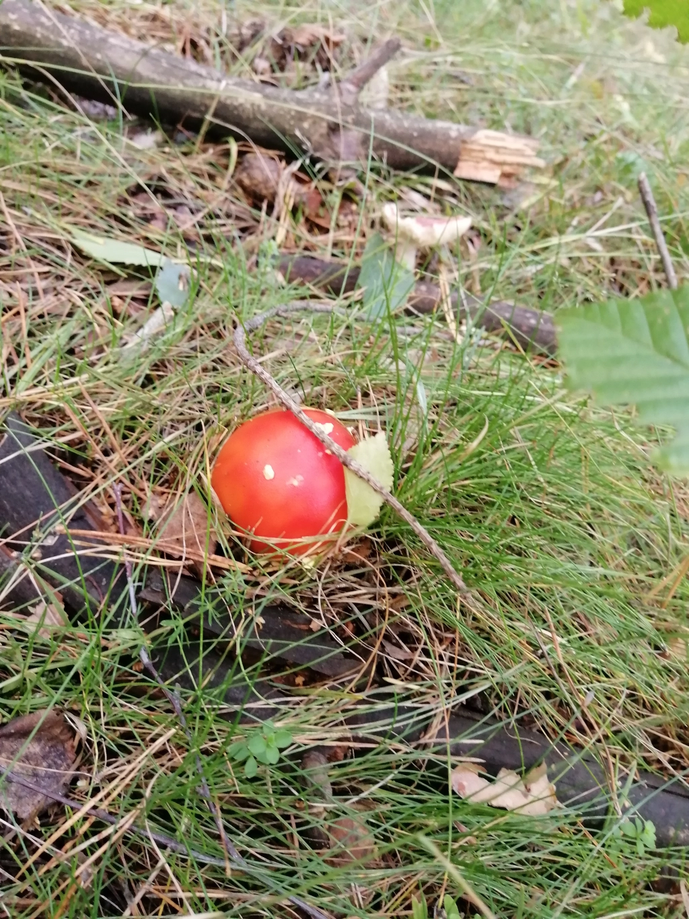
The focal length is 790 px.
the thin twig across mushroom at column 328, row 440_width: 0.005 meters.
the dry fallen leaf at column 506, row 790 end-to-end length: 0.050 meters.
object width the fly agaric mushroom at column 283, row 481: 0.069 meters.
